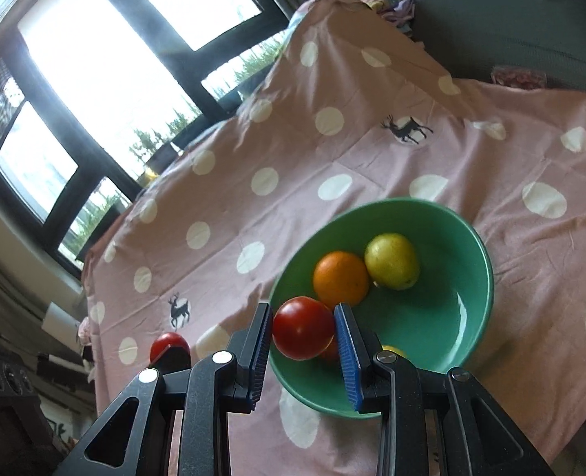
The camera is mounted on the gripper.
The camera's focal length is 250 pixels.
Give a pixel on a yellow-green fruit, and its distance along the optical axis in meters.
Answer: column 392, row 261, 0.227 metres
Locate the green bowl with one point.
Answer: column 474, row 248
